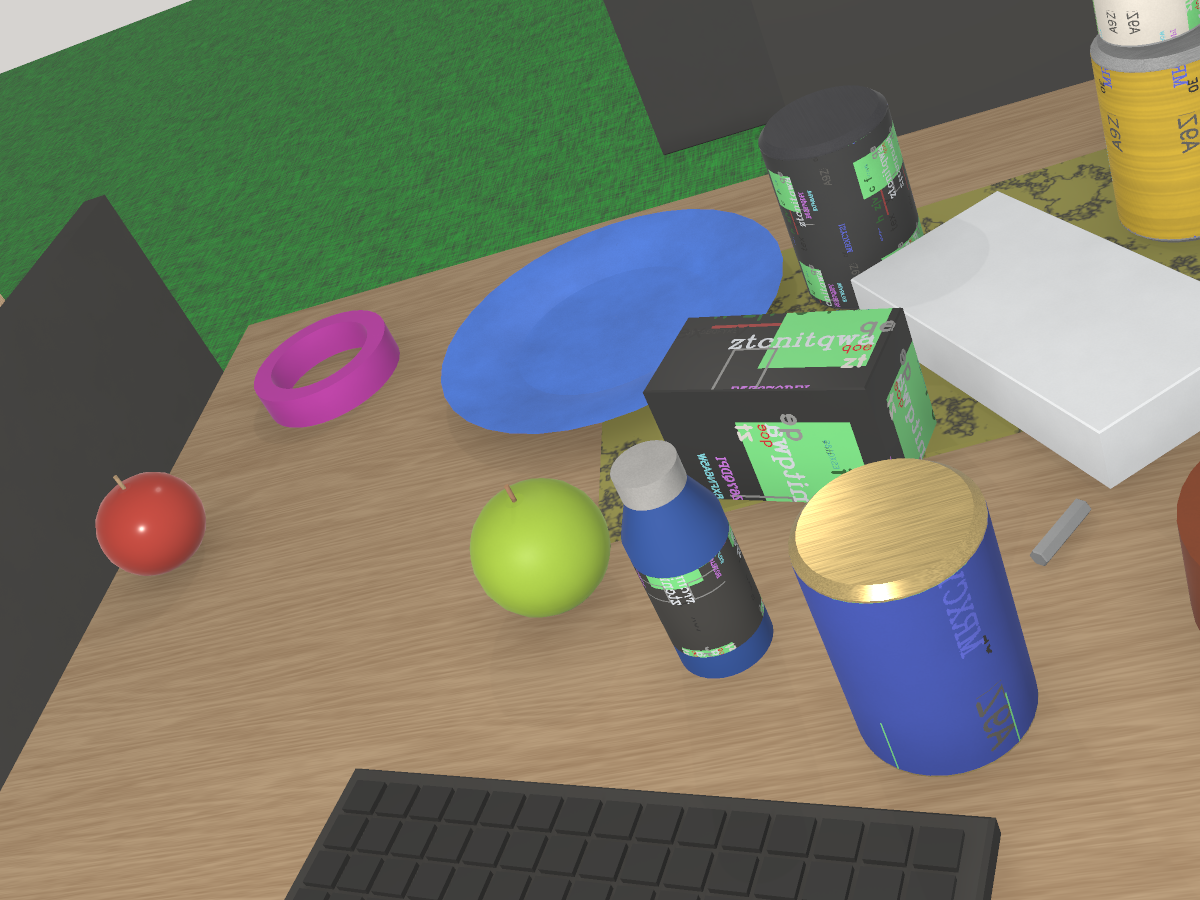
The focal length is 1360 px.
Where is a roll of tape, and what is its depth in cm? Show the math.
Position in the image: (339, 385)
Endpoints: (264, 405), (390, 333)
Span in the image = √((390 - 264)² + (405 - 333)²) = 145 px
Actual span ≈ 10.0 cm
Depth = focal length × actual span / span in the image = 1360 × 10.0 / 145 = 93.8 cm
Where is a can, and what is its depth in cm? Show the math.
Position in the image: (839, 187)
Endpoints: (812, 93), (870, 267)
Span in the image = √((870 - 812)² + (267 - 93)²) = 183 px
Actual span ≈ 10.5 cm
Depth = focal length × actual span / span in the image = 1360 × 10.5 / 183 = 78.0 cm
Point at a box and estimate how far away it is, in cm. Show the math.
Position in the image: (790, 399)
Endpoints: (652, 414), (929, 401)
Span in the image = √((929 - 652)² + (414 - 401)²) = 277 px
Actual span ≈ 13.8 cm
Depth = focal length × actual span / span in the image = 1360 × 13.8 / 277 = 67.8 cm
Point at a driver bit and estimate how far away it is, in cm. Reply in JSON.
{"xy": [1060, 532], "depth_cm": 60.0}
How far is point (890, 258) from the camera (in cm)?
76.1
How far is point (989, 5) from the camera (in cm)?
200.9
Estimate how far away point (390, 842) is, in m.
0.60
